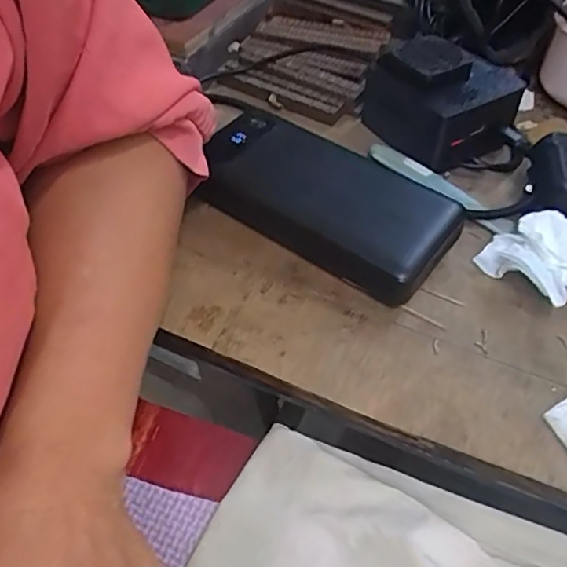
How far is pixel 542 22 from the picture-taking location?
40.7 centimetres

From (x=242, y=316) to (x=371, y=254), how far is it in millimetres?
74

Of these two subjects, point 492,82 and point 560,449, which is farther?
point 492,82

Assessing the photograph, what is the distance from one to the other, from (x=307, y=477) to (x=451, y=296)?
0.12 metres

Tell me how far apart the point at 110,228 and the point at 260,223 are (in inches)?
3.78

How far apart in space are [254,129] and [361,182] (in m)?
0.08

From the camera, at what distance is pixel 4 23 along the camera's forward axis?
18.7cm

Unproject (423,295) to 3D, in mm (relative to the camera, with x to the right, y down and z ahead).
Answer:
(75, 6, 314)

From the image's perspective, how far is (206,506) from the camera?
0.886 ft

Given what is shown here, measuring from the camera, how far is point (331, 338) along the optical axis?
296 millimetres

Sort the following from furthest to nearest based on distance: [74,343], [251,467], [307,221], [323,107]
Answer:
[323,107]
[307,221]
[251,467]
[74,343]

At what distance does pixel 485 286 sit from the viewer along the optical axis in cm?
32.0

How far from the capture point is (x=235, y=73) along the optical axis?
1.430 ft

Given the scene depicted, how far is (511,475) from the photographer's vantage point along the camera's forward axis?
0.845 feet

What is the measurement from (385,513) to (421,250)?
127 mm

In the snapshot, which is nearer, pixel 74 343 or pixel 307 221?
pixel 74 343

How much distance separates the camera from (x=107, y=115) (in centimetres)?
25.0

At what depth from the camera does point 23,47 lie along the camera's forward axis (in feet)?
0.65

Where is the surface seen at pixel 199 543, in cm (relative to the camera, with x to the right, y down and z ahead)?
(-3.6, 11.2, 25.8)

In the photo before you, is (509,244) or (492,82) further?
(492,82)

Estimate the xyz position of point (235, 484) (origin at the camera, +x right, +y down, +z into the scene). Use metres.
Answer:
(-0.022, 0.094, 0.278)

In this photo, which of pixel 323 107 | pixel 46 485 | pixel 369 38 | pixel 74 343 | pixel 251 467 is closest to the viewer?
pixel 46 485

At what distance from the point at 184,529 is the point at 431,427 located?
119mm
